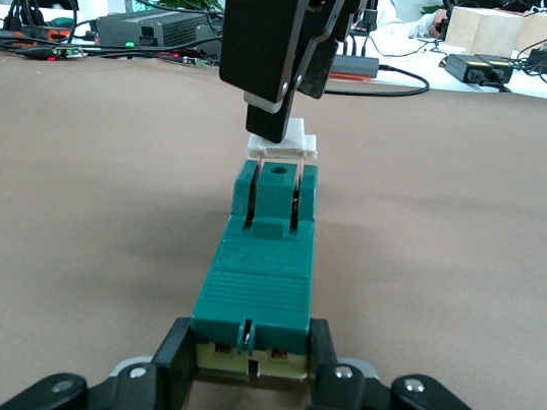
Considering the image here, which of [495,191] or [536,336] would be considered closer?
[536,336]

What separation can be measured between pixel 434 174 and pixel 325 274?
0.551 ft

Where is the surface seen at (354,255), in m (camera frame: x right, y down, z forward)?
(0.047, 0.029, 0.224)

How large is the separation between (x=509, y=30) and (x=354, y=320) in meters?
0.957

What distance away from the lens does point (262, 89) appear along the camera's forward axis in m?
0.170

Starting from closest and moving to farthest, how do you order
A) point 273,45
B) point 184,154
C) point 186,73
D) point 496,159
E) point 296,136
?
1. point 273,45
2. point 296,136
3. point 184,154
4. point 496,159
5. point 186,73

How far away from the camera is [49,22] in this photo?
813mm

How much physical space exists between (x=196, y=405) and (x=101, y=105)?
38.0 centimetres

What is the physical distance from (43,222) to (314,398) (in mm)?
208

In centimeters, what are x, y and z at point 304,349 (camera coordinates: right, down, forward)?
(1.1, 5.2, 14.1)

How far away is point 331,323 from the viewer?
0.180m

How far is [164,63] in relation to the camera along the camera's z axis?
631mm

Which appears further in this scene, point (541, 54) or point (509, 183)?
point (541, 54)

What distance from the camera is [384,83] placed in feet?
1.912

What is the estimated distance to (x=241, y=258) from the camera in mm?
169

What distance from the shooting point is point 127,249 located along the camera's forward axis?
0.221 meters

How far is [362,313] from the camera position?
0.606 feet

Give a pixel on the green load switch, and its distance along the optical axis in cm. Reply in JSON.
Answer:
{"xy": [260, 278], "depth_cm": 16.0}
